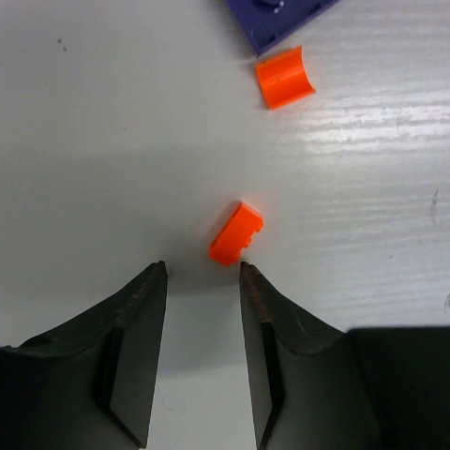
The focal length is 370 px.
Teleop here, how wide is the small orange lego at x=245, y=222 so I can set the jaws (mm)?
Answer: Roughly 13 millimetres
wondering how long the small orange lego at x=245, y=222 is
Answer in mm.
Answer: Roughly 25 millimetres
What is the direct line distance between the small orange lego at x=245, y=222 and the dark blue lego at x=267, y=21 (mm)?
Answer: Roughly 69 millimetres
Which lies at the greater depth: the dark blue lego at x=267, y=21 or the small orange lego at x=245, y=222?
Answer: The small orange lego
